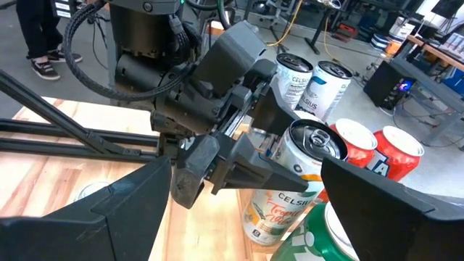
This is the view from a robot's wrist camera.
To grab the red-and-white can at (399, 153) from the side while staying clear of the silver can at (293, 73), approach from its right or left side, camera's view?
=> Right
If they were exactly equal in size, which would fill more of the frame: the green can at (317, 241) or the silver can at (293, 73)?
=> The green can
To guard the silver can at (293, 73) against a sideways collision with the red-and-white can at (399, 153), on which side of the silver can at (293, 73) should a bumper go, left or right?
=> Right
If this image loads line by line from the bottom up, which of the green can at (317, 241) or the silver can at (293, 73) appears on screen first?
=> The green can
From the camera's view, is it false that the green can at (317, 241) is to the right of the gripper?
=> No
